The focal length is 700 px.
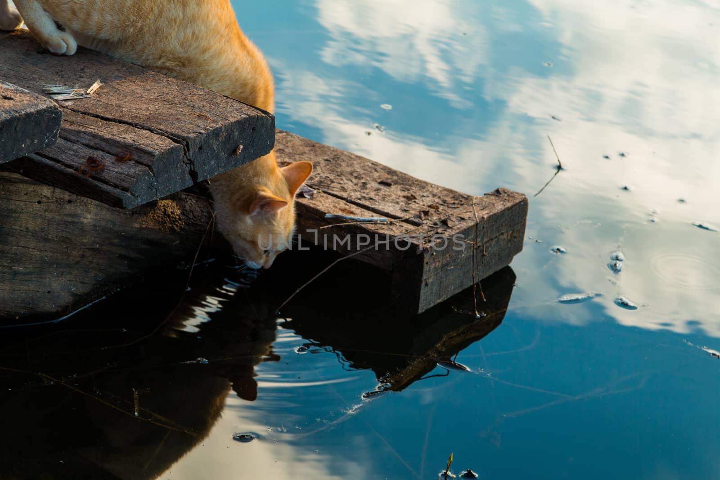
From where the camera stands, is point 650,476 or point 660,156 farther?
point 660,156

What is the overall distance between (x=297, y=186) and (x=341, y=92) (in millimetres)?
2638

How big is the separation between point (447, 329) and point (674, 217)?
2.28 metres

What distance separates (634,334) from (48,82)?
2950 mm

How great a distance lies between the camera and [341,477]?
243 cm

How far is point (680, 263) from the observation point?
430 cm

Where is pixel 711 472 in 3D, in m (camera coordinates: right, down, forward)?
(1.39, 0.92, 2.75)

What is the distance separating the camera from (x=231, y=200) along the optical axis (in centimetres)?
346

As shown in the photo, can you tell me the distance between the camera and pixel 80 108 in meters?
2.35

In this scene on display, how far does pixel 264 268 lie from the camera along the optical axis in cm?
369

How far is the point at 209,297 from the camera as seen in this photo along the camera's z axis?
3.39 metres

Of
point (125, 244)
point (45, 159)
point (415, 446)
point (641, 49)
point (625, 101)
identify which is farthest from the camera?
point (641, 49)

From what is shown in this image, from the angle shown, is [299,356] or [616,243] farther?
[616,243]

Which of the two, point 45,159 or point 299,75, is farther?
point 299,75

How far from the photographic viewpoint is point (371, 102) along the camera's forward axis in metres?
5.91

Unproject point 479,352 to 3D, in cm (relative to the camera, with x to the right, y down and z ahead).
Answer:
(56, 53, 328)

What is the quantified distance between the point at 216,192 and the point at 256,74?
24.2 inches

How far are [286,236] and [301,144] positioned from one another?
850 mm

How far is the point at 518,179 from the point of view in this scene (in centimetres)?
496

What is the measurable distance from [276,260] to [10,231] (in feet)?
4.60

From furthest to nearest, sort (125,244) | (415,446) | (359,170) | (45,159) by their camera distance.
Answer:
(359,170) → (125,244) → (415,446) → (45,159)

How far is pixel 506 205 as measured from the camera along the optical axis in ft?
12.3

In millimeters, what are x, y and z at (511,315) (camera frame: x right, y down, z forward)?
(786, 389, 3604)
